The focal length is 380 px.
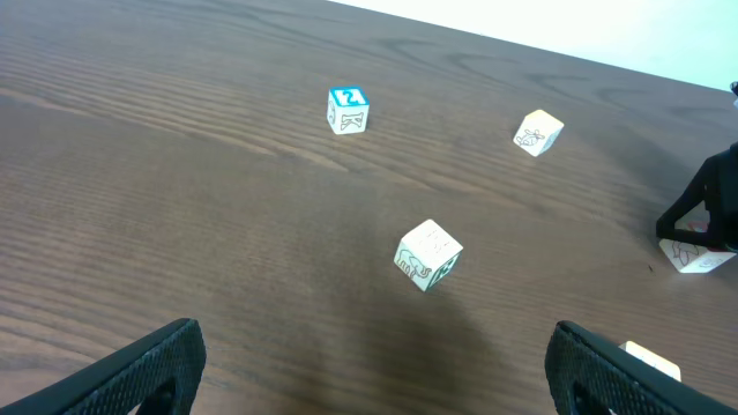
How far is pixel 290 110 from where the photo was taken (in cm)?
35.7

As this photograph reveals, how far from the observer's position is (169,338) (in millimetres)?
82

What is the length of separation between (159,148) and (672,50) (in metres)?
0.700

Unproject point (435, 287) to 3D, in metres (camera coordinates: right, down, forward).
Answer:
(0.045, 0.054, 0.254)

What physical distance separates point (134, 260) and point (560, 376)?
0.241 meters

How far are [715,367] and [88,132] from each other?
0.488m

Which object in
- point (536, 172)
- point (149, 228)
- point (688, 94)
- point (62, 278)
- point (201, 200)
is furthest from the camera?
point (688, 94)

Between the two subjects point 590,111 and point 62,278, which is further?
point 590,111

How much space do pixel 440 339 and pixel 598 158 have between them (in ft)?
0.921

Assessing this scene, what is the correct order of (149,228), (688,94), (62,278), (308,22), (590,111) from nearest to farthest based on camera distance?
1. (62,278)
2. (149,228)
3. (590,111)
4. (308,22)
5. (688,94)

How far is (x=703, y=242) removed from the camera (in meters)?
0.251

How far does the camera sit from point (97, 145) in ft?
0.957

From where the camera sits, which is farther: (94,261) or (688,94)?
(688,94)

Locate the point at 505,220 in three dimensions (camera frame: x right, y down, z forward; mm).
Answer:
(112, 10, 306)

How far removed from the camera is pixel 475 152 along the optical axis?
359 mm

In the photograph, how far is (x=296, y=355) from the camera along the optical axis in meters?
0.211

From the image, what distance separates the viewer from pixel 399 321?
9.20 inches

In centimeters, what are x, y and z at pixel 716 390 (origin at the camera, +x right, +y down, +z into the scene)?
(22.2, 11.7, 23.6)

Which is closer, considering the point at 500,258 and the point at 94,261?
the point at 94,261

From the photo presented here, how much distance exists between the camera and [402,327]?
0.232 meters

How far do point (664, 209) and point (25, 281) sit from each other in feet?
1.624

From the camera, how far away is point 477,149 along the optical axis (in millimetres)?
363

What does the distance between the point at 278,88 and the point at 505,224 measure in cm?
25.4
